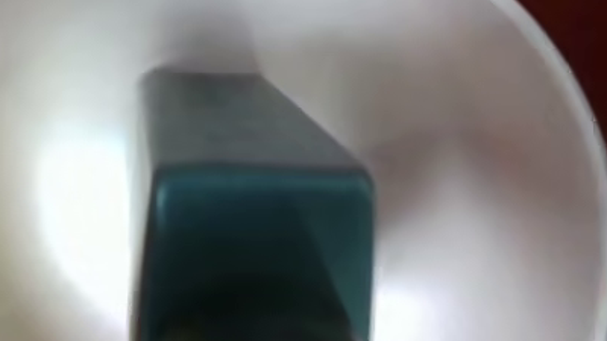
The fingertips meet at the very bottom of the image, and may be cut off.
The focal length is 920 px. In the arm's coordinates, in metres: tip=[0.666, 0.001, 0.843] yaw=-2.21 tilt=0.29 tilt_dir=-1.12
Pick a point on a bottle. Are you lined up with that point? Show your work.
Bottle: pixel (251, 250)
Spot straight below the gripper: (238, 326)
Error right in the picture ≈ 0.004 m
Error up in the picture ≈ 0.006 m
Picture right, in the arm's axes = (cos(yaw), sin(yaw)) = (cos(-2.21), sin(-2.21)) = (-0.597, -0.803)
Picture up, in the arm's axes = (-sin(yaw), cos(yaw)) = (0.803, -0.597)
Move = error right × picture right + error up × picture up = 0.004 × (-0.597, -0.803) + 0.006 × (0.803, -0.597) = (0.002, -0.007) m
New position = tip + move = (0.666, 0.001) + (0.002, -0.007) = (0.668, -0.006) m
Distance to move = √(0.002² + (-0.007)²) = 0.007 m
Lined up (within 0.02 m)? 0.007 < 0.02, so yes
